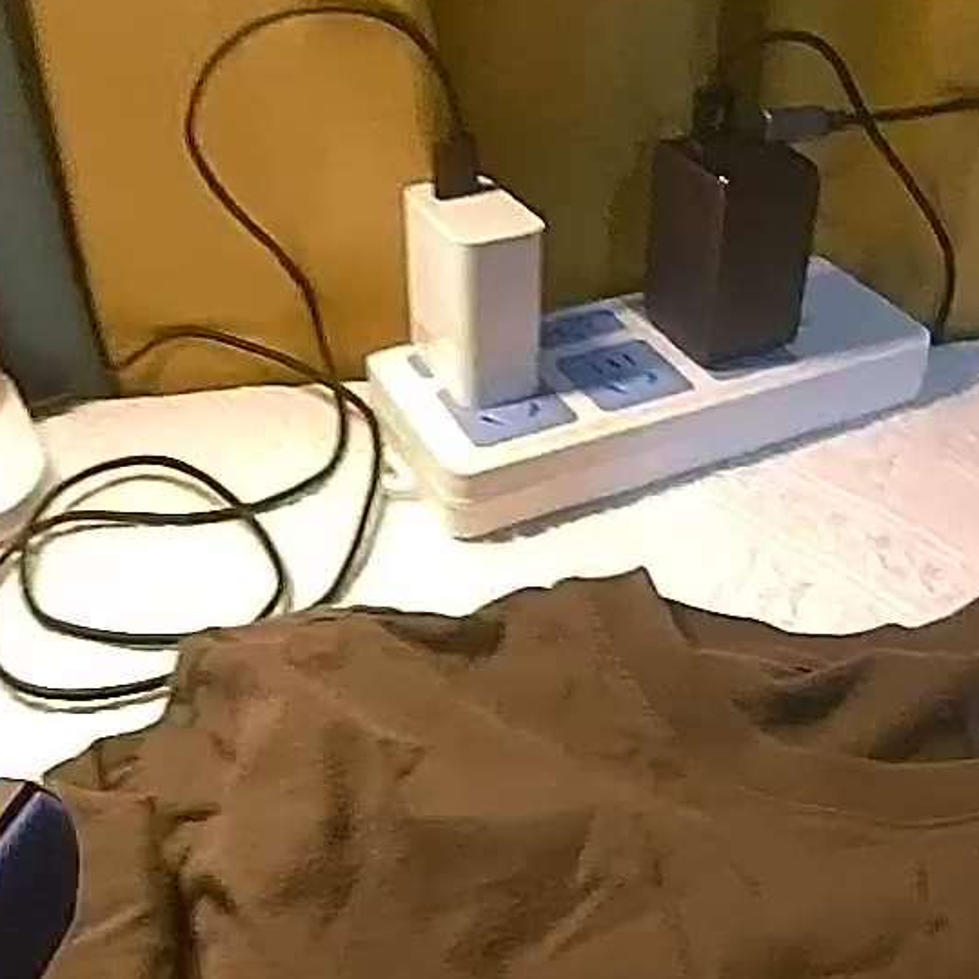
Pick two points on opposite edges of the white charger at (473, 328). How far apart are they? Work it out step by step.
True size: about 6.4 cm
Endpoints: (473, 191), (473, 409)
Size in the image = 409 - 191 = 218 px
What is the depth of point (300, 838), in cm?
20.6
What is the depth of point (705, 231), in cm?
32.9
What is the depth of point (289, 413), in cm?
37.0
